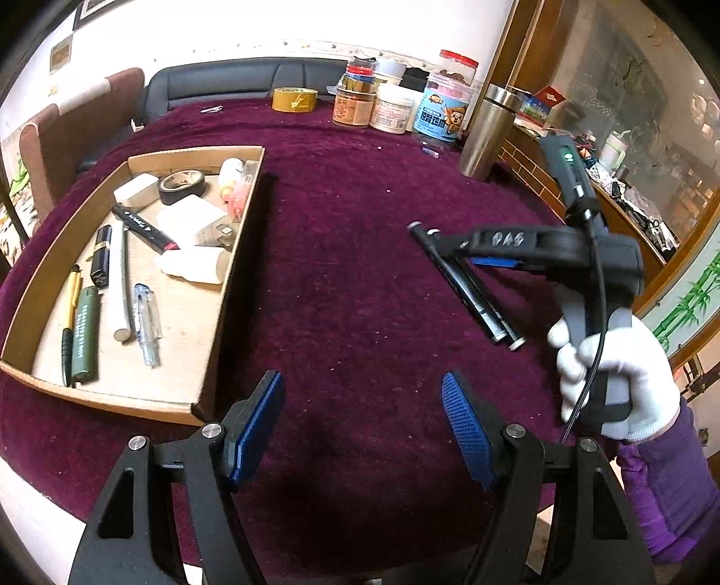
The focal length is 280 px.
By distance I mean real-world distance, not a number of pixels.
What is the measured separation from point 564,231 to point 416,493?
0.597 ft

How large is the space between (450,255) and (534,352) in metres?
0.12

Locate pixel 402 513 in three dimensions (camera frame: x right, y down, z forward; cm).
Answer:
(2.3, 11.7, 12.1)

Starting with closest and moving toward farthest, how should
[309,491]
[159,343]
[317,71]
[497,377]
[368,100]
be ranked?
[309,491]
[159,343]
[497,377]
[368,100]
[317,71]

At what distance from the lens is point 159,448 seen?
0.06m

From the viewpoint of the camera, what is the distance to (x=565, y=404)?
0.16 meters

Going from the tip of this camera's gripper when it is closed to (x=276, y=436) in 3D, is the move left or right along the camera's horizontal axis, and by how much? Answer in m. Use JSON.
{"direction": "left", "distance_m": 0.047}

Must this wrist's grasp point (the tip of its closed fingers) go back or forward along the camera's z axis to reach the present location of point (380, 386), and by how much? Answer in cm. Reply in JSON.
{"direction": "forward", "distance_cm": 3.9}

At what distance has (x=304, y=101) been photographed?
49.3 cm

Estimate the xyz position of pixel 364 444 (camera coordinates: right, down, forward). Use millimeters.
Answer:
(2, 81, 144)

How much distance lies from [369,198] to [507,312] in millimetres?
199

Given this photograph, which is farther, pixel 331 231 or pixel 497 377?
pixel 331 231

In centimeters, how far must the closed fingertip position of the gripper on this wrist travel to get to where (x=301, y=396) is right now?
4.7

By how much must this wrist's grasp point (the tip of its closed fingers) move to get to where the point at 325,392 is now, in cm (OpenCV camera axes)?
(-2.2, 1.9, 2.9)

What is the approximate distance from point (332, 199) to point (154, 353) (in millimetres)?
233

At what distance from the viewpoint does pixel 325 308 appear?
0.648 ft

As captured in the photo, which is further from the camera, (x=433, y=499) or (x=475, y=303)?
(x=475, y=303)

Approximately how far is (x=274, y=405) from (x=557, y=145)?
24.3cm

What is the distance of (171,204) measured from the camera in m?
0.23

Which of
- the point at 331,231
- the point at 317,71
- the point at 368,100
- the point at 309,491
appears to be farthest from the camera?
the point at 317,71

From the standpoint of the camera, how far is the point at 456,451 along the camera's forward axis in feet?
0.49

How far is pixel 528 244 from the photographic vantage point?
15.4 cm

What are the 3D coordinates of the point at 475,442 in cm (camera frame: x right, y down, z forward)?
(3.6, 4.4, 7.4)

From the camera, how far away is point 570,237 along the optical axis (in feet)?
0.43

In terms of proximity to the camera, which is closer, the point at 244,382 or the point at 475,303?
the point at 244,382

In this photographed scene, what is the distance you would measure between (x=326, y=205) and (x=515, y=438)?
272 mm

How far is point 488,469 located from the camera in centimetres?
6.1
